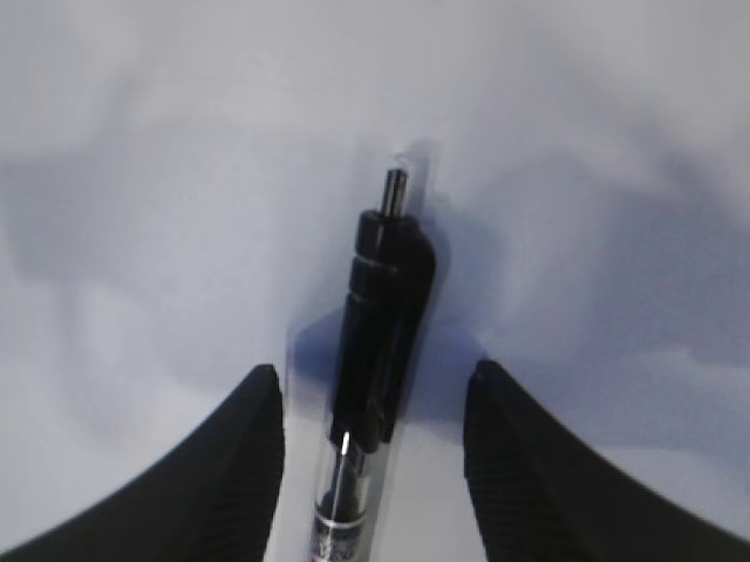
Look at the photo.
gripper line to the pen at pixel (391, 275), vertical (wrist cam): Up 26 millimeters
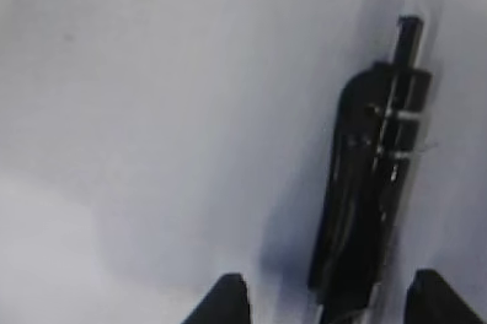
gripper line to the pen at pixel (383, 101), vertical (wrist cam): Up 38 millimeters
